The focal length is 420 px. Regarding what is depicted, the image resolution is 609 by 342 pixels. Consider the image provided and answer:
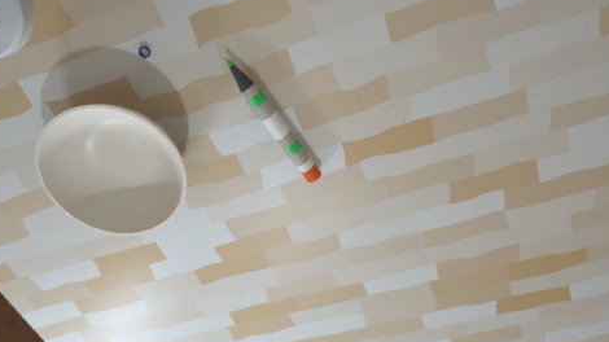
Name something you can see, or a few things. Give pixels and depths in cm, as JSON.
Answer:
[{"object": "bowl", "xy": [110, 169], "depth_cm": 41.9}, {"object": "marker", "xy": [275, 125], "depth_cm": 39.0}]

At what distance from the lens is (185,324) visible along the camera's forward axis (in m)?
0.540

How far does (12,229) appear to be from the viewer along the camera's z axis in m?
0.457

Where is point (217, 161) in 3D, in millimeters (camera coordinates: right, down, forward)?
(-91, -10, 424)

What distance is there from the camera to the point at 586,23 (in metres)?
0.375

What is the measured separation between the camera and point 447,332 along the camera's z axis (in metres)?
0.559

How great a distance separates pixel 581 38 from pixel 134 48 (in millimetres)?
391

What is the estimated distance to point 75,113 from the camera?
35.9 centimetres

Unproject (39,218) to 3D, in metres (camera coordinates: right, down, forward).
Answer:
(-0.300, 0.053, 0.450)

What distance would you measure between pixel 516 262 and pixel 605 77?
21.8cm

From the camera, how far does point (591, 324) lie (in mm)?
559

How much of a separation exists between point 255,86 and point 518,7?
231 mm

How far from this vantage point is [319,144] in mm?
420

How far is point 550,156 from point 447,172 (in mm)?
98

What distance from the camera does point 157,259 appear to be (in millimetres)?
485
